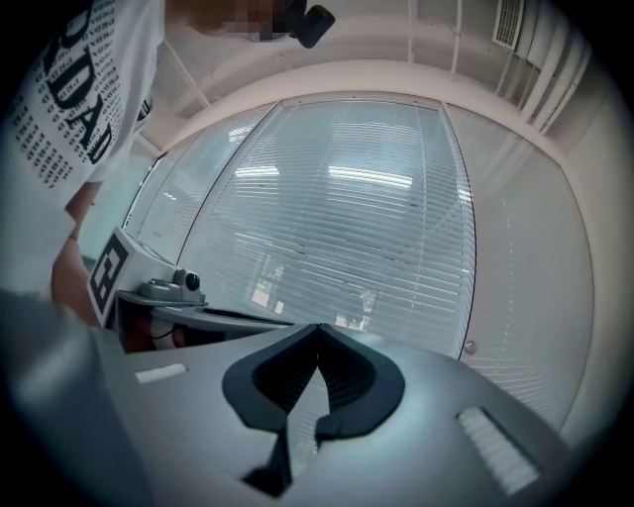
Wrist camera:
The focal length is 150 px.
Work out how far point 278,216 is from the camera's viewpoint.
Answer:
Relative to the camera, point 278,216 sits at a depth of 46.3 cm.
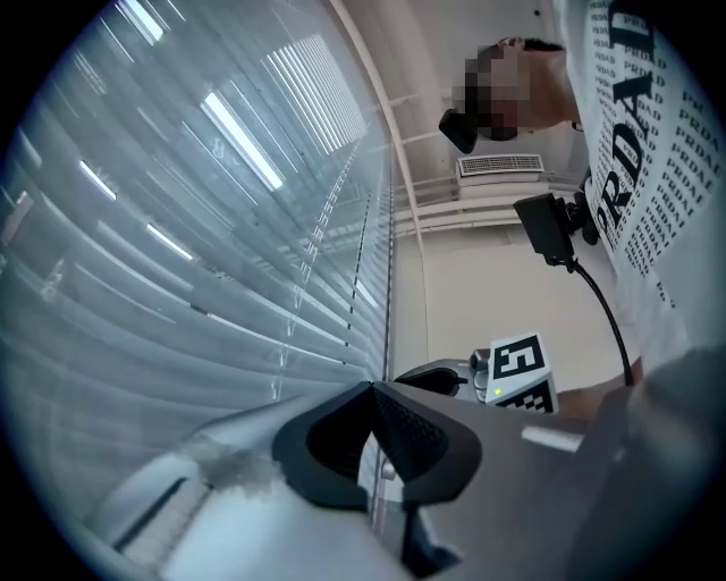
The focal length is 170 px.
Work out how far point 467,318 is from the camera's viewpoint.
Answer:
Relative to the camera, point 467,318 sits at a depth of 134.3 cm.
